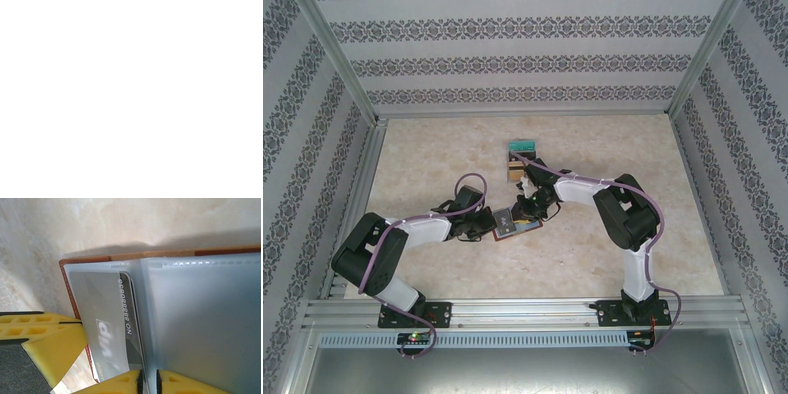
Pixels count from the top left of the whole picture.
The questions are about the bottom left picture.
Does the hand's line of travel pass the pale grey plastic credit card @ column 100, row 322 at a distance of 0.02 metres or less?
(a) No (b) Yes
a
in the cam frame, jaws up or down toward the blue-grey plastic sleeve page @ column 223, row 326
(a) down (b) up
b
Ignoring left-right and up-down, how far ahead of the fingers along the gripper's axis is the pale grey plastic credit card @ column 100, row 322?
(a) 0.01 metres (b) 0.03 metres
b
Is the gripper to the left of the blue-grey plastic sleeve page @ column 223, row 326 in the image?
(a) Yes (b) No
a
Depth estimate for the blue-grey plastic sleeve page @ column 223, row 326, please.
(a) 0.06 metres (b) 0.10 metres
a
